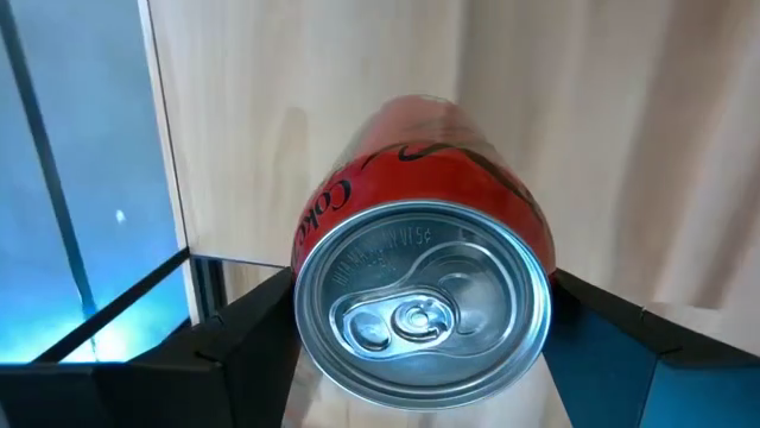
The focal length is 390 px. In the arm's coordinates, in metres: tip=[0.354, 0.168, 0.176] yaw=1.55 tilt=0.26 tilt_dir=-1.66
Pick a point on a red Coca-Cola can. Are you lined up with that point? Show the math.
Red Coca-Cola can: pixel (424, 312)
Where the gripper would land: (418, 285)
Error right in the picture ≈ 0.006 m
Error up in the picture ≈ 0.008 m (measured parallel to the ground, though from here the point appears below the landing spot)
Picture right, in the arm's axes = (cos(yaw), sin(yaw)) = (cos(1.55), sin(1.55)) = (0.021, 1.000)
Picture up, in the arm's axes = (-sin(yaw), cos(yaw)) = (-1.000, 0.021)
Move = error right × picture right + error up × picture up = 0.006 × (0.021, 1.000) + 0.008 × (-1.000, 0.021) = (-0.008, 0.006) m
Goal = tip + move = (0.354, 0.168) + (-0.008, 0.006) = (0.346, 0.174) m
Distance to move = √((-0.008)² + 0.006²) = 0.010 m
Lined up (within 0.02 m)? 0.010 < 0.02, so yes
